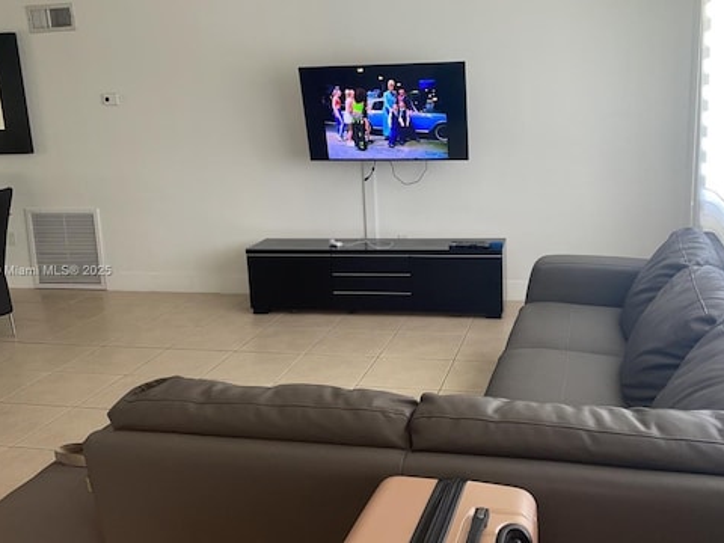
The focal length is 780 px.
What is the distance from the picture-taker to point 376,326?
5185mm

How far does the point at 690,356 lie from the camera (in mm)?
2170

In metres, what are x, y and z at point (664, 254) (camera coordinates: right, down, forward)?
(1.31, -0.08, 3.31)

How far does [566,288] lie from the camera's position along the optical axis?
3.85m

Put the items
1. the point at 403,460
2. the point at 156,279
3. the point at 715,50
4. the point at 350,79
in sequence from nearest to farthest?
the point at 403,460 < the point at 715,50 < the point at 350,79 < the point at 156,279

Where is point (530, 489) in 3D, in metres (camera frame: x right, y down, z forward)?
(0.31, 0.40, 1.43)

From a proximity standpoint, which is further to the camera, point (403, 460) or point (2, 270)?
point (2, 270)

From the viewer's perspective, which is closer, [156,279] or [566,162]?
[566,162]

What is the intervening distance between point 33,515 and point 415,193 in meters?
3.71

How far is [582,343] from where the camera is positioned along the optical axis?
10.6ft

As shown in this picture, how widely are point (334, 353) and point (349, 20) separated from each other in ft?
7.85

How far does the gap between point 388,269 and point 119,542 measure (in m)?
3.73

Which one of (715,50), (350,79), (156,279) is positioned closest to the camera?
(715,50)

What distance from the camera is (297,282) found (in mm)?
5538

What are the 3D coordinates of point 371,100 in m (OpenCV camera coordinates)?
(0.07, -1.16, 5.28)

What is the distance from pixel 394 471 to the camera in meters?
1.51

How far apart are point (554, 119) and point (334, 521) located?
421 cm

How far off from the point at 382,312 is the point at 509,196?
122cm

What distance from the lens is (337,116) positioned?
5.41 m

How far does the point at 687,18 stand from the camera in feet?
15.9

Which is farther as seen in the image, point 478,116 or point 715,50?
point 478,116

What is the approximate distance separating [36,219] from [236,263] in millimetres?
1803

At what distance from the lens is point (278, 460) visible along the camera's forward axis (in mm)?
1568
